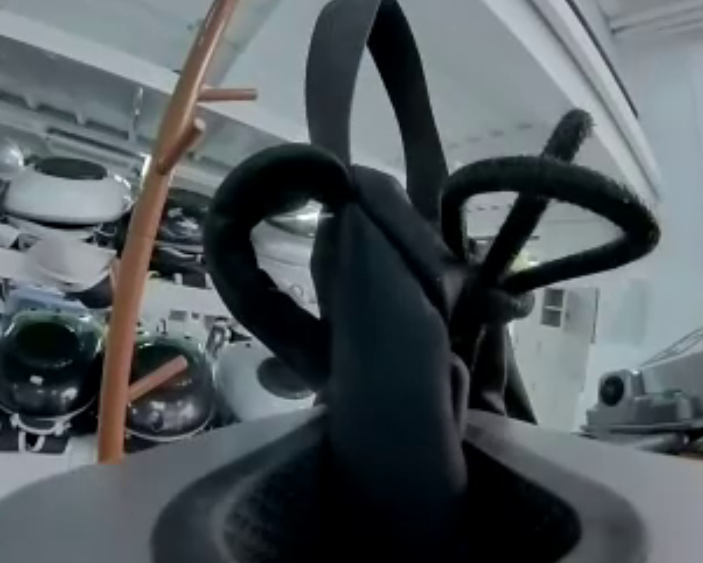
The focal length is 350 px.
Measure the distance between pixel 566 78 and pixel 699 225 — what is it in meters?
2.65

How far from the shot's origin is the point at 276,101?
2.42 meters

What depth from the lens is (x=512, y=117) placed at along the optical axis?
7.535ft

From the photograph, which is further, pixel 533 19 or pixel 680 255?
pixel 680 255

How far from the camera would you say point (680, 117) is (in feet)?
8.49

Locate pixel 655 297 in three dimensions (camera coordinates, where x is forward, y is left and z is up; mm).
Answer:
(2892, -3110, -253)

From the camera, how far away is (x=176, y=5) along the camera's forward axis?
5.388 ft

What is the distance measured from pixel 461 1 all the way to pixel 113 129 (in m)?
1.43

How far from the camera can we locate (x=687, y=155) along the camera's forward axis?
8.469 feet

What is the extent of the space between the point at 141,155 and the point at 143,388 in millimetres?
1049

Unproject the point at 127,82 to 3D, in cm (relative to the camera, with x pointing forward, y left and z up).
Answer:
(63.7, 49.9, 41.2)

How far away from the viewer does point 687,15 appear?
2.11 m

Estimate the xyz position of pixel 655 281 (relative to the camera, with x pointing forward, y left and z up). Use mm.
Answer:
(2894, -3122, -81)

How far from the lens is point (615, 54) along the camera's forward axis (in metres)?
2.98

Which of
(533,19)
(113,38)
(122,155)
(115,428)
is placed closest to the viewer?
(115,428)

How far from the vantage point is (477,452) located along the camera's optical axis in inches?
3.26

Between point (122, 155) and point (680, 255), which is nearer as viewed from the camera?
point (122, 155)

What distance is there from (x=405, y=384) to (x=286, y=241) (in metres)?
0.96

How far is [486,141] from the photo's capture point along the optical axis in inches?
106.55

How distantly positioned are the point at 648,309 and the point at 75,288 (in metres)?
4.27

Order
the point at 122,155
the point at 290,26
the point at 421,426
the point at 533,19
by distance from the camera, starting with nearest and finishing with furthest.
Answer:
1. the point at 421,426
2. the point at 122,155
3. the point at 533,19
4. the point at 290,26

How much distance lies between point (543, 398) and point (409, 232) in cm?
418.6

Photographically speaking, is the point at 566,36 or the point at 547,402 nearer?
the point at 566,36
